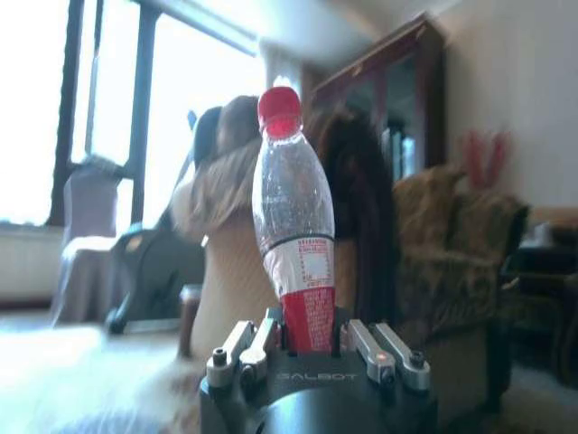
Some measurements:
[INFO] estimated depth of the spot at pixel (463,342): 3.0ft
[INFO] the spot at pixel (323,80) vs the spot at pixel (21,189) nearer: the spot at pixel (21,189)
[INFO] the spot at pixel (153,284) camera range: 6.4ft
[INFO] distance camera to the spot at pixel (259,80): 11.3ft
[INFO] the spot at pixel (508,148) distance from the spot at pixel (463,342): 6.2ft
[INFO] Distance (the spot at pixel (453,189), the spot at pixel (21,189)): 9.7ft
[INFO] shallower of the spot at pixel (453,189) and the spot at pixel (508,148): the spot at pixel (453,189)
